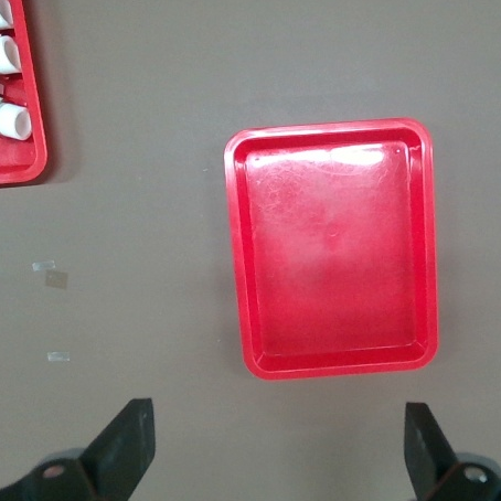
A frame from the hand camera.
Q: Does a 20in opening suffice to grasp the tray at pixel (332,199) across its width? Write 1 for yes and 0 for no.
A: 1
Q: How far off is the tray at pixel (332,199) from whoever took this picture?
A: 22.6in
